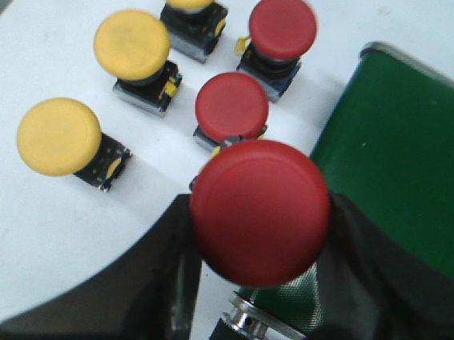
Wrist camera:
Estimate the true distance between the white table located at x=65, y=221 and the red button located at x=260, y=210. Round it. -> 19 cm
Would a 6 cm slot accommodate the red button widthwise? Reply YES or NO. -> YES
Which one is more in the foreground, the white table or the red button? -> the red button
